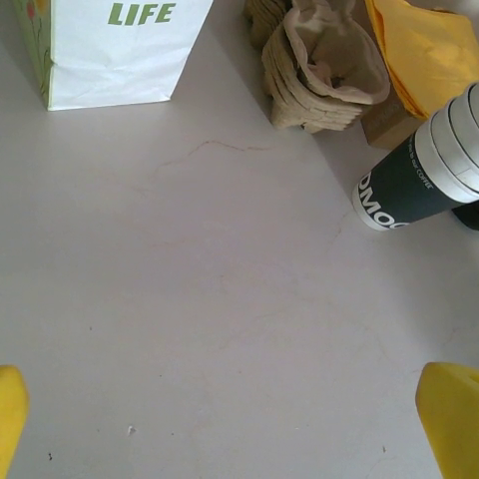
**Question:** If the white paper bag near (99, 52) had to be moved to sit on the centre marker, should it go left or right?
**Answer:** right

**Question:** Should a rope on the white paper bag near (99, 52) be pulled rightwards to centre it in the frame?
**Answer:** yes

